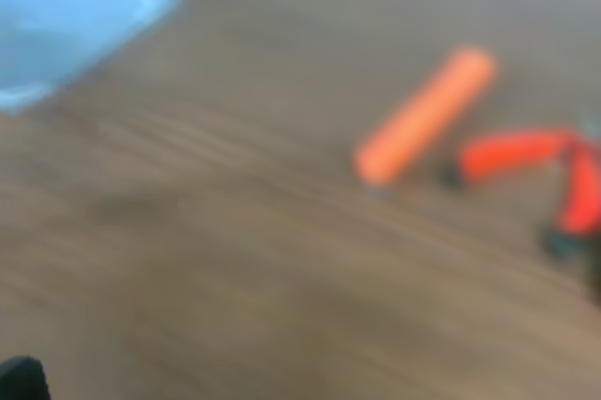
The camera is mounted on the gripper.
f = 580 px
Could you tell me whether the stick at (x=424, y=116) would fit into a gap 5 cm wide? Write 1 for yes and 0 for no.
1

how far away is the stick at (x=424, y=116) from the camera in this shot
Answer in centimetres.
32.0 cm

